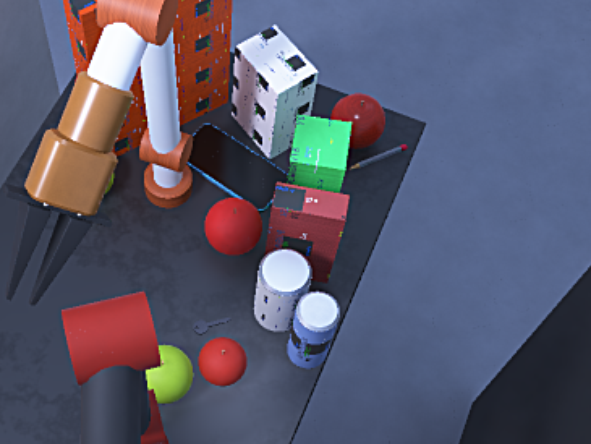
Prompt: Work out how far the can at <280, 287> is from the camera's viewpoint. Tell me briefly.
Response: It's about 3.6 feet away.

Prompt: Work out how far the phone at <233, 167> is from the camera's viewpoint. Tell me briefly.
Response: It's about 4.3 feet away.

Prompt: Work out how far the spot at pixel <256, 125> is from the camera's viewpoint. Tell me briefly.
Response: It's about 4.3 feet away.

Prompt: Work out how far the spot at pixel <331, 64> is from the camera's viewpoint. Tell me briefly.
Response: It's about 8.7 feet away.

